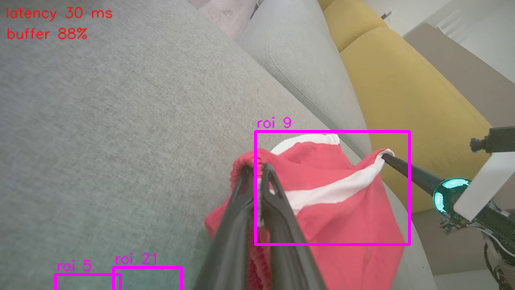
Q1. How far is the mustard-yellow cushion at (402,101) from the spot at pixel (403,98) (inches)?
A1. Roughly 0.5 inches.

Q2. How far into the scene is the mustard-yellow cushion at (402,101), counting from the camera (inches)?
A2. Roughly 31.6 inches.

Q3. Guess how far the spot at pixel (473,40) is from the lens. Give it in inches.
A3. Roughly 51.1 inches.

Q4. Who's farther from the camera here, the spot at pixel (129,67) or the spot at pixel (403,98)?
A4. The spot at pixel (403,98).

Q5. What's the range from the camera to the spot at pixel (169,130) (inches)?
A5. Roughly 5.7 inches.

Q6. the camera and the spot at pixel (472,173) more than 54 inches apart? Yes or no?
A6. No.

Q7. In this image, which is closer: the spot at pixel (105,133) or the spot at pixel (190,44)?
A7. The spot at pixel (105,133).

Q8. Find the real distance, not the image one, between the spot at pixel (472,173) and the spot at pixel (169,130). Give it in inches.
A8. Roughly 34.1 inches.

